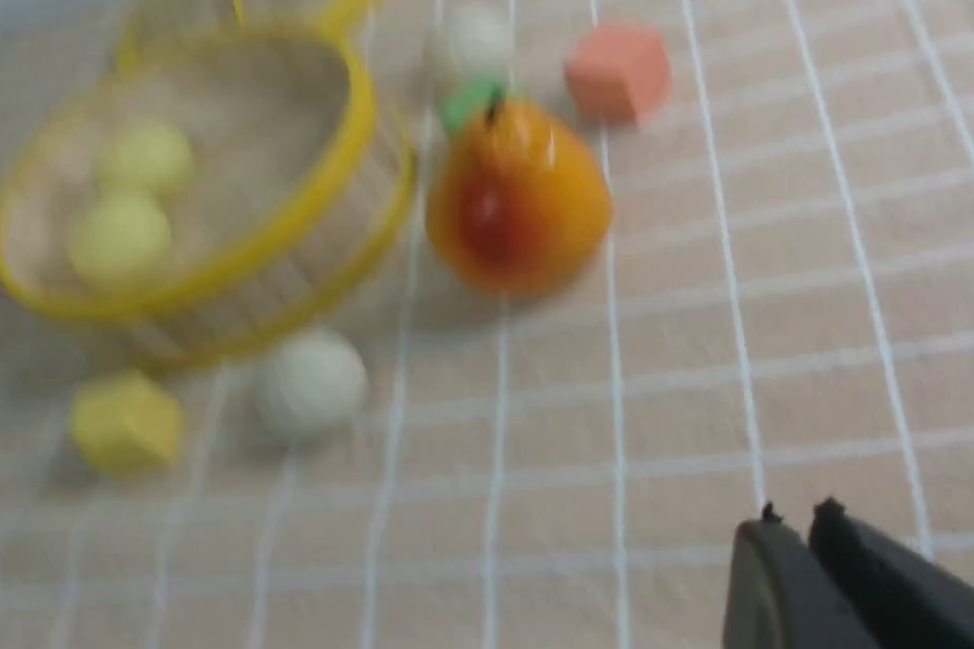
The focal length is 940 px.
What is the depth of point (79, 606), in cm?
44.3
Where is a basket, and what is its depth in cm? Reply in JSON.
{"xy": [291, 212], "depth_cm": 44.3}
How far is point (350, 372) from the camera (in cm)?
43.4
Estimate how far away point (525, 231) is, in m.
0.388
